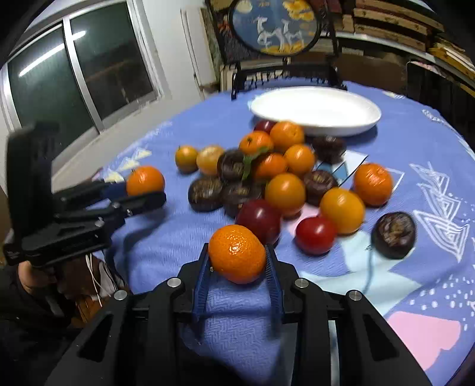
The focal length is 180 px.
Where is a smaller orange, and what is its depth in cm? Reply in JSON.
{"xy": [236, 253], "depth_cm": 9.9}
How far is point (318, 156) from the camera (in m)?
0.215
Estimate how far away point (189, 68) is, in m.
1.198
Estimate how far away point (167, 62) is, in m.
1.036
